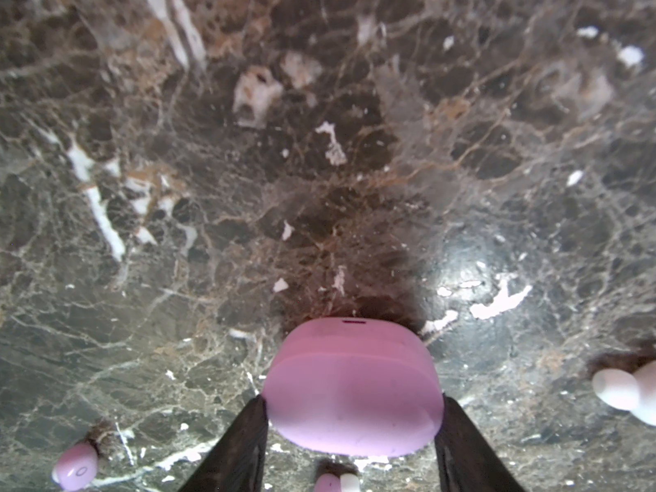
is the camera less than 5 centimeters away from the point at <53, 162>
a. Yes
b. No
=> b. No
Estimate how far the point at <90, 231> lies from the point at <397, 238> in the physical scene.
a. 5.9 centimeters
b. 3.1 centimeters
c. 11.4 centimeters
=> c. 11.4 centimeters
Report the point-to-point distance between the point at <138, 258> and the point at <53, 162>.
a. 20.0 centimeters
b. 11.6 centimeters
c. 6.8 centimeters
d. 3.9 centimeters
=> d. 3.9 centimeters
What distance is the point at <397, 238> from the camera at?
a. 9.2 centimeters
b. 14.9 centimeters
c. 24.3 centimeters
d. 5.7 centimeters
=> a. 9.2 centimeters
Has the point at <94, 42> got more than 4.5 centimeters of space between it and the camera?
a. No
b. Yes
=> b. Yes
